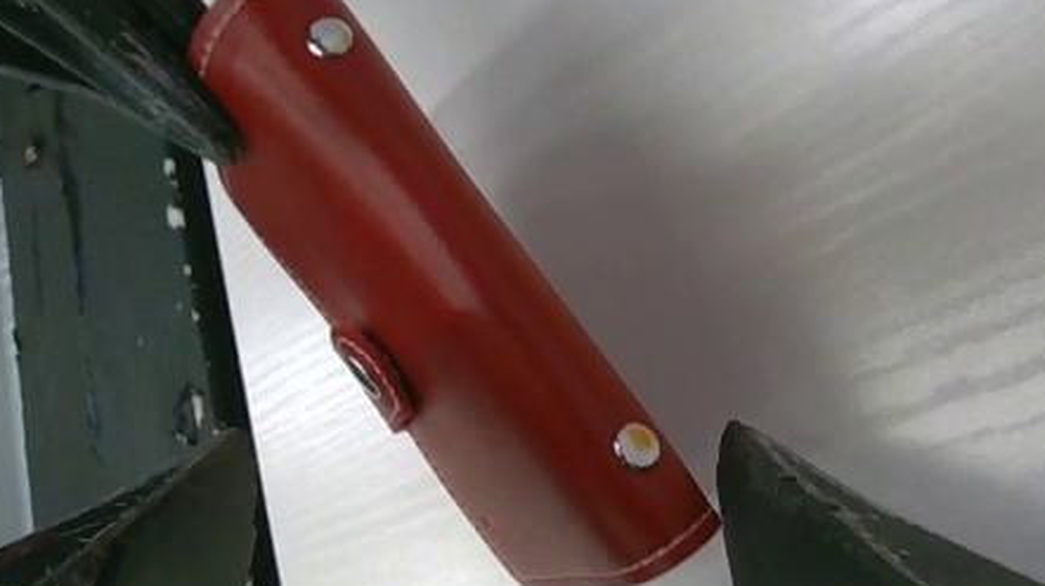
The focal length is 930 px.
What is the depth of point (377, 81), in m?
0.136
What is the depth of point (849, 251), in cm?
15.5
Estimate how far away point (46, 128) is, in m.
0.358
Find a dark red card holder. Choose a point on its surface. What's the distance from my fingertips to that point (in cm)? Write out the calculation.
Where the fingertips would meet: pixel (489, 450), depth ≈ 14.9 cm
Dark red card holder: pixel (457, 339), depth ≈ 13.4 cm
Forward = object depth - fingertip depth = 13.4 - 14.9 = -1.5 cm
Right of the fingertips ≈ -0.4 cm
Down from the fingertips ≈ -1.8 cm
Straight-line distance = √(forward² + right² + down²) = √((-1.5)² + (-0.4)² + (-1.8)²) = 2.4 cm
